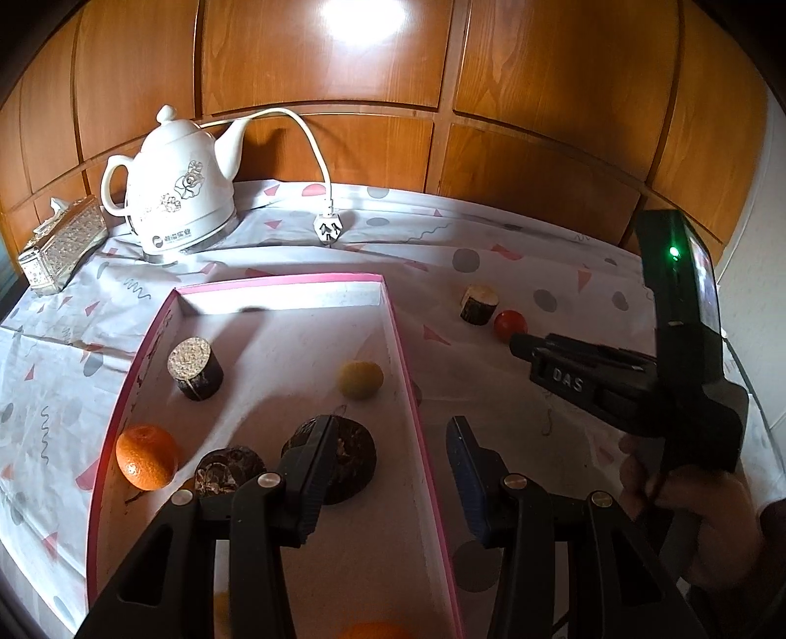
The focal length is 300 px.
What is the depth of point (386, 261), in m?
0.293
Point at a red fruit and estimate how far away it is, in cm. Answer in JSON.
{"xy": [511, 324], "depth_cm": 24.4}
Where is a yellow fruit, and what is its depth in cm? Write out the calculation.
Position in the image: (361, 379)
Edge pixels: (337, 380), (383, 380)
Size in the image = 383 - 337 = 46 px
Actual size ~ 2.8 cm
Distance from the camera = focal length * actual size / size in the image = 300 * 2.8 / 46 = 18.3 cm
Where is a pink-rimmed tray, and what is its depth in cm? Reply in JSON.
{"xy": [397, 354], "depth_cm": 19.2}
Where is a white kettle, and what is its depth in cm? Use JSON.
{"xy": [182, 211], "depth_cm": 26.5}
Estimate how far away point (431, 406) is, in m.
0.197
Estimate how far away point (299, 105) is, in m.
0.321
